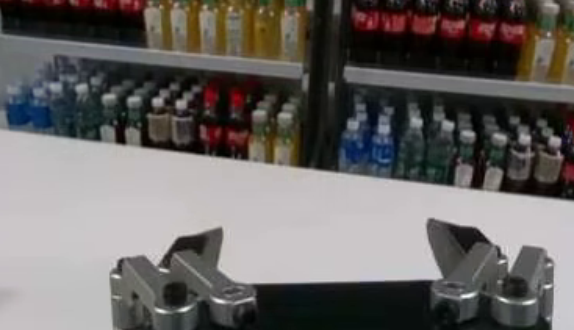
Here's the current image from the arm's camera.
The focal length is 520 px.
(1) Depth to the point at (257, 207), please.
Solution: Looking through the camera, the point at (257, 207) is about 0.56 meters away.
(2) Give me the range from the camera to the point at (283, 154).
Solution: In camera coordinates, the point at (283, 154) has a depth of 1.43 meters.
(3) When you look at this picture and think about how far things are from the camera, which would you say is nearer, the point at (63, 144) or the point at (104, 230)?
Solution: The point at (63, 144) and the point at (104, 230) differ in depth, and the closer of them is the point at (104, 230).
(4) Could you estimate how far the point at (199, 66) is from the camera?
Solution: The distance from the camera to the point at (199, 66) is 1.36 meters.
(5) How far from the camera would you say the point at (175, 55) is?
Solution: The point at (175, 55) is at a depth of 1.36 meters.
